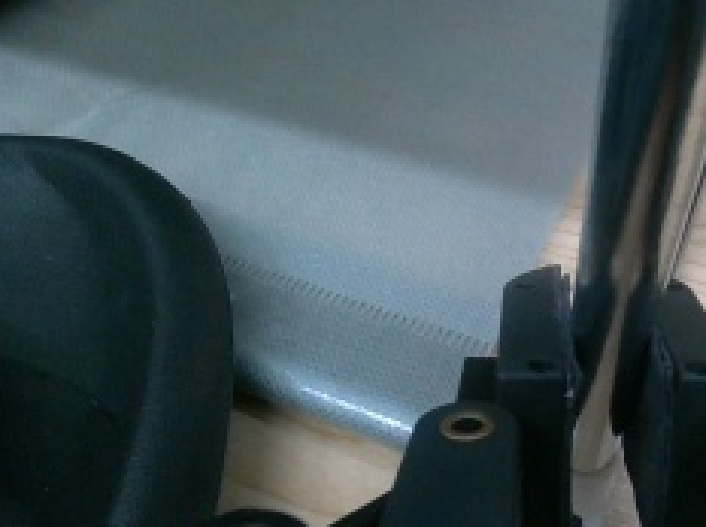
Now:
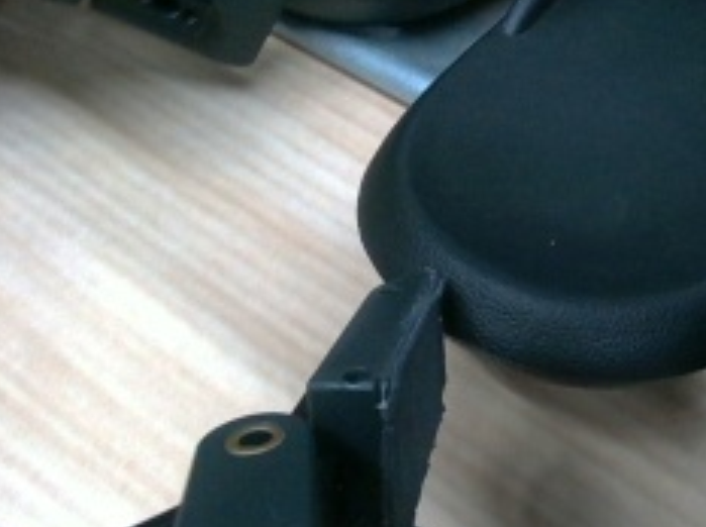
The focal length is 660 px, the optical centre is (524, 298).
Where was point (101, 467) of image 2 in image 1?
out of view
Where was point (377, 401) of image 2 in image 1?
on the gripper
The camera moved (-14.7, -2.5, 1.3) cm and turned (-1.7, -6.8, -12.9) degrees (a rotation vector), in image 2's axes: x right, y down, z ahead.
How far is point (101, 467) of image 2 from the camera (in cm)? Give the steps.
Same point in image 1: out of view, so can't triangulate
Depth ≈ 12.5 cm
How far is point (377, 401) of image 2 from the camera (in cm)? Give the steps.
Same point in image 1: it moves with the camera, so can't triangulate
Depth ≈ 7.0 cm
